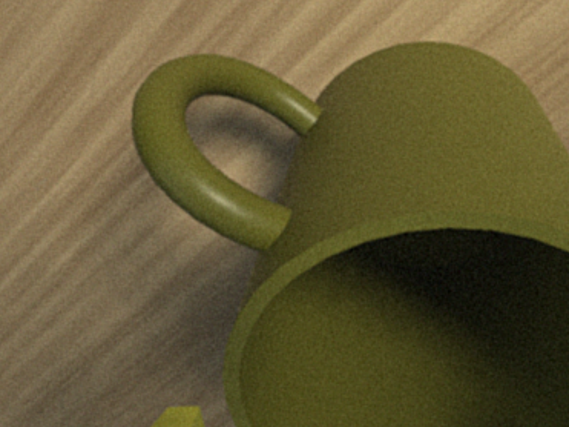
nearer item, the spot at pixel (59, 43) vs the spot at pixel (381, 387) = the spot at pixel (381, 387)
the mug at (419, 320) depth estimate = 18 centimetres
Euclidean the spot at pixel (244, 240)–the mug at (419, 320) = 9 centimetres
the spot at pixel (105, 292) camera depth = 23 centimetres
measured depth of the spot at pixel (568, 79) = 16 centimetres
